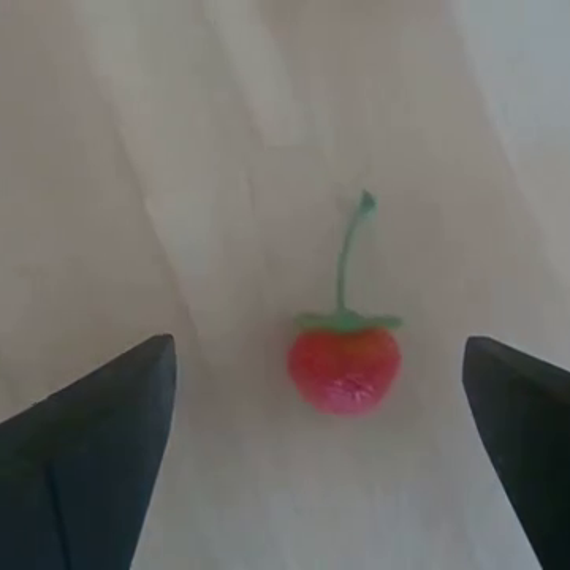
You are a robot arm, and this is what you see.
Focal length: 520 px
Please say distance from gripper finger tip until the green stem @ (342, 320). Use millimetres.
27 millimetres.

